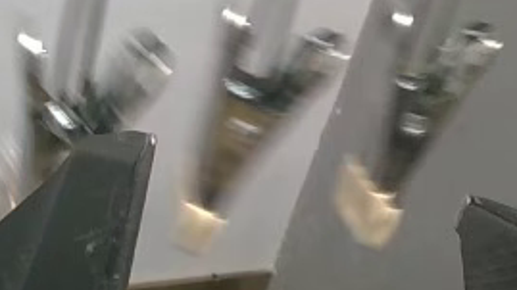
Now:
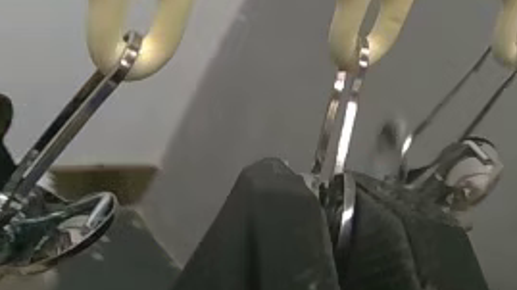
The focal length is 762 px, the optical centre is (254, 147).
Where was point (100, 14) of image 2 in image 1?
moved
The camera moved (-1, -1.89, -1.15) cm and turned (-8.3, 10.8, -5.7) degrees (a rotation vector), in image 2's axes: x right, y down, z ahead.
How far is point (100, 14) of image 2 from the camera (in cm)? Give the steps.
Same point in image 1: it moved, so can't triangulate
Depth by eye ≈ 10.2 cm
